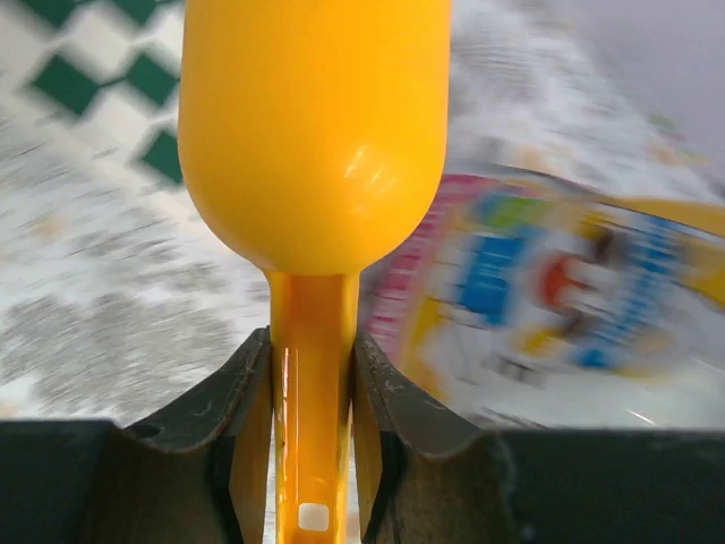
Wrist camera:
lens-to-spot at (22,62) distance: 10.7 inches
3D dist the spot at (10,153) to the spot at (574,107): 23.0 inches
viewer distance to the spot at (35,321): 11.1 inches
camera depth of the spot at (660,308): 9.1 inches
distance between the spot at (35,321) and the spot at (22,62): 6.1 inches
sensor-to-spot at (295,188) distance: 3.7 inches
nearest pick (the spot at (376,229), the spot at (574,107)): the spot at (376,229)
